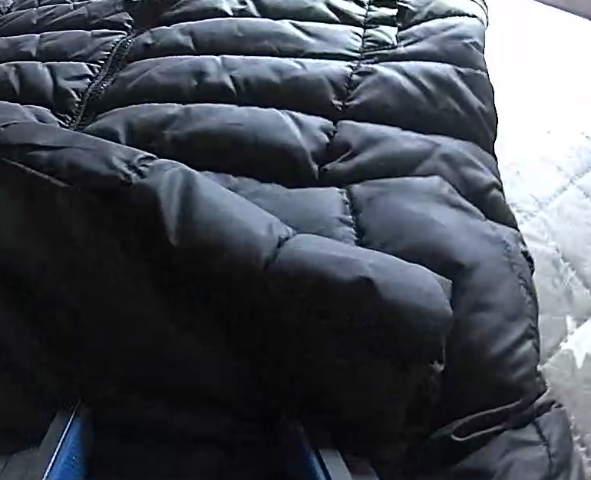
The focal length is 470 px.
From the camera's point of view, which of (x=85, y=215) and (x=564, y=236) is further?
(x=564, y=236)

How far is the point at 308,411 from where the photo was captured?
4.32 inches

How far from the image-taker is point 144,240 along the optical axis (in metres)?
0.112

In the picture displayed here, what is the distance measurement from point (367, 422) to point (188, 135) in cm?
13.0

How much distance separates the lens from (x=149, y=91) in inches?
8.63

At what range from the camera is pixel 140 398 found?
113 millimetres

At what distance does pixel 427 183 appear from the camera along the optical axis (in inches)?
6.10

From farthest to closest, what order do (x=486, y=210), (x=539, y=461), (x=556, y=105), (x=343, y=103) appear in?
(x=556, y=105) > (x=343, y=103) > (x=486, y=210) > (x=539, y=461)

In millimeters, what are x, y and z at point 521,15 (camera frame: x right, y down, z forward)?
(217, -204, 362)

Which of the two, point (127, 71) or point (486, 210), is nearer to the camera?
point (486, 210)

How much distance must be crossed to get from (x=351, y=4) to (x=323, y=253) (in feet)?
0.719

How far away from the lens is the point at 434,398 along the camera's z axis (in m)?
0.106

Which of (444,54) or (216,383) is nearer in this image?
(216,383)

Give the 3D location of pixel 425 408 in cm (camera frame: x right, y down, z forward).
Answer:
(3.3, 3.9, 10.6)

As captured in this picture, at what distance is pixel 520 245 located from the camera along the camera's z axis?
144 millimetres

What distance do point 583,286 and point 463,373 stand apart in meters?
0.098

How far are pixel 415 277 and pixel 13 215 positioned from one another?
4.32 inches

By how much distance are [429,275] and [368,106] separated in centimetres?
11.0

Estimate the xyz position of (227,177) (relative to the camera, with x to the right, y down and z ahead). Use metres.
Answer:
(-0.025, -0.023, 0.174)

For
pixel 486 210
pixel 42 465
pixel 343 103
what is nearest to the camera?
pixel 42 465

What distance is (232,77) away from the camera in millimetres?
217

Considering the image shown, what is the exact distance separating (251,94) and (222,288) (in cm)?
12.8

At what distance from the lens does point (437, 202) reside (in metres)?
0.147
